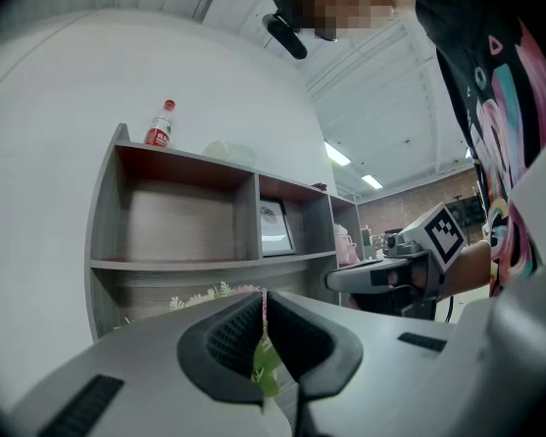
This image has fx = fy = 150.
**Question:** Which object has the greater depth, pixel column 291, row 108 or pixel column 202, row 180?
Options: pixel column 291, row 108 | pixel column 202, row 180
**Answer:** pixel column 291, row 108

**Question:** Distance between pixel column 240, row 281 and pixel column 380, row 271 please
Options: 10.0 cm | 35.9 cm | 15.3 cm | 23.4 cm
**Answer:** 35.9 cm

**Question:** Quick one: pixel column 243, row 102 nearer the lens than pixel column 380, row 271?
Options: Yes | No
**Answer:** No

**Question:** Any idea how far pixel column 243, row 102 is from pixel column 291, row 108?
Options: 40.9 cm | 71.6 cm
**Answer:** 40.9 cm

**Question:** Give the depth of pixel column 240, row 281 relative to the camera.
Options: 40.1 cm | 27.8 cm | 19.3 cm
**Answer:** 40.1 cm

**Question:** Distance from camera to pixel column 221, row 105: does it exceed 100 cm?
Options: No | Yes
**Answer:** No

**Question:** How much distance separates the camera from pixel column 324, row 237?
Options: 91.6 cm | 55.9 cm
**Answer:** 55.9 cm

